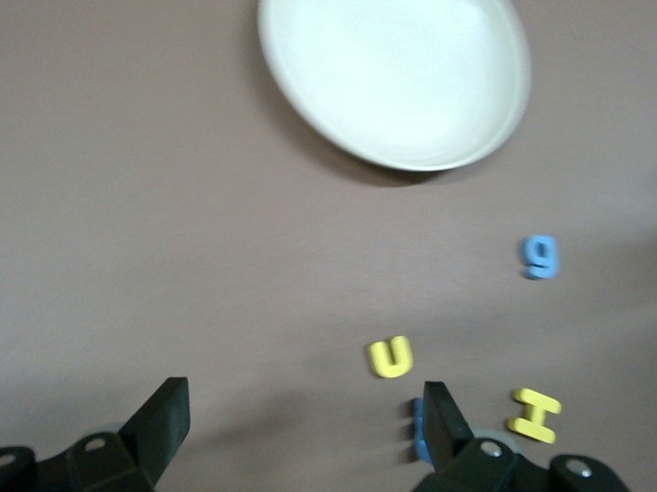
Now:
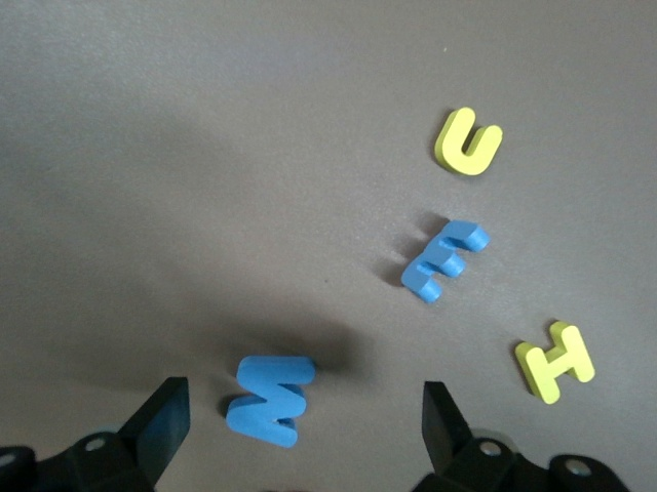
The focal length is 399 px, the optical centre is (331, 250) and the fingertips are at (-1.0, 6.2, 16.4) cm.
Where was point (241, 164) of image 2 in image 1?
out of view
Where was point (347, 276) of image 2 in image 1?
out of view
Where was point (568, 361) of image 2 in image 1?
[539, 411]
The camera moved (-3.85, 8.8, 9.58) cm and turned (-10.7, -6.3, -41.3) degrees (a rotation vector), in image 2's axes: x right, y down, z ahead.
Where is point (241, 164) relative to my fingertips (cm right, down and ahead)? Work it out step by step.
Match in image 1: out of view, so can't triangulate
Estimated depth ≈ 15.6 cm
Right of the camera = (x - centre x) × depth / focal length = (241 - 331) × 15.6 / 399 = -3.5 cm
Down from the camera = (y - centre y) × depth / focal length = (164 - 250) × 15.6 / 399 = -3.4 cm
Offset = (right, down, depth) - fingertips = (-3.5, -3.4, 15.6) - (-1.0, 6.2, 16.4) = (-2.5, -9.6, -0.8) cm
Between the fingers? no
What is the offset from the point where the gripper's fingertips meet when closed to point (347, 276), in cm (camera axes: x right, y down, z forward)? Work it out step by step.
Match in image 1: out of view, so can't triangulate
Estimated depth ≈ 17.0 cm
Right of the camera = (x - centre x) × depth / focal length = (347 - 331) × 17.0 / 399 = 0.7 cm
Down from the camera = (y - centre y) × depth / focal length = (276 - 250) × 17.0 / 399 = 1.1 cm
Offset = (right, down, depth) - fingertips = (0.7, 1.1, 17.0) - (-1.0, 6.2, 16.4) = (1.7, -5.1, 0.6) cm
Between the fingers? no
